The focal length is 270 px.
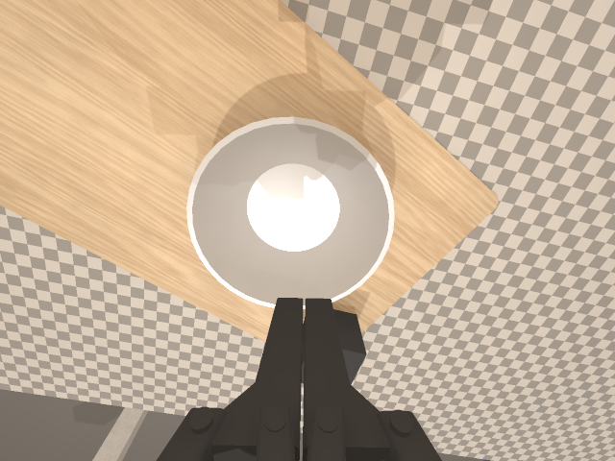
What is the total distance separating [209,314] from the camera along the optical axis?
22.0 cm

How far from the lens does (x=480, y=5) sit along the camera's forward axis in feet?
0.455

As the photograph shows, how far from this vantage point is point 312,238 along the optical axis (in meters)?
0.186

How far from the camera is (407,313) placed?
22.1cm

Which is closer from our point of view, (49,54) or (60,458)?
(49,54)

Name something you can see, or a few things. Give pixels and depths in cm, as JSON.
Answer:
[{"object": "bowl", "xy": [290, 211], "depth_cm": 17.8}]

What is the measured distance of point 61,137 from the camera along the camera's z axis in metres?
0.162

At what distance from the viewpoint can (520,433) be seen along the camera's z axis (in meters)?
0.288

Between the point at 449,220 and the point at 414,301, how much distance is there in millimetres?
71

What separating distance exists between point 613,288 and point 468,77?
0.209m

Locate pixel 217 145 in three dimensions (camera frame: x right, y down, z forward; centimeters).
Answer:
(-4.4, -4.2, 13.3)

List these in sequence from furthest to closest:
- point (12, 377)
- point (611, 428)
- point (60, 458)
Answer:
1. point (60, 458)
2. point (611, 428)
3. point (12, 377)

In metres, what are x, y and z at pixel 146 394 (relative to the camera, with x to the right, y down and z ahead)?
(-0.155, 0.158, 0.259)

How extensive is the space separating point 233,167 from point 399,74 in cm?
10.7

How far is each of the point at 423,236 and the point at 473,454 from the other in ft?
0.961

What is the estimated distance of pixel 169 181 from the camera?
0.173 metres

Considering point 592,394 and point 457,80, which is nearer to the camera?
point 457,80

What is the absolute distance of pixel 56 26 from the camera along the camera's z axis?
0.459 feet
